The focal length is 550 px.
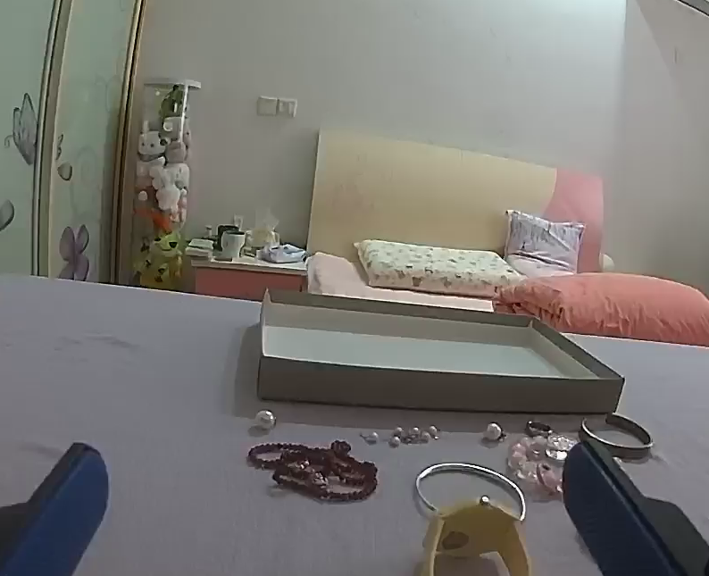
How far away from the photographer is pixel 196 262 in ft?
7.059

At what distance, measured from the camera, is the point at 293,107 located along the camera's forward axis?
2.393 metres

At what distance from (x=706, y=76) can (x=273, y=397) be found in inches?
133.63

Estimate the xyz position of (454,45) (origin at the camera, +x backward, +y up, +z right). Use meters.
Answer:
(-2.418, 1.162, 0.486)

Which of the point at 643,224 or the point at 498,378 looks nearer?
the point at 498,378

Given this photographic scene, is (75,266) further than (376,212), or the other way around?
(376,212)

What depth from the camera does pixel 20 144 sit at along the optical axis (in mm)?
1320

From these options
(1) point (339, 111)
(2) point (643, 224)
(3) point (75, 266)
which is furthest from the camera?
(2) point (643, 224)

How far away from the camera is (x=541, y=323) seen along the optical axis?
24.49 inches

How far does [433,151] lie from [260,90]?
33.09 inches

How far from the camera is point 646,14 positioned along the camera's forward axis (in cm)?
249.1

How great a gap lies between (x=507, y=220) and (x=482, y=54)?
0.818m

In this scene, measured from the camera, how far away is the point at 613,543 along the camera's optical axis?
0.085 metres

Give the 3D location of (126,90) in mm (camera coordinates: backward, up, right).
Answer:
(-2194, 889, -1015)

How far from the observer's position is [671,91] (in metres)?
2.613

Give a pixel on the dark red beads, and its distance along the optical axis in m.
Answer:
(314, 471), 0.319 m

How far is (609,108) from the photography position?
258.5 centimetres

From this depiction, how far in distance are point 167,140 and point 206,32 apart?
57.6 centimetres
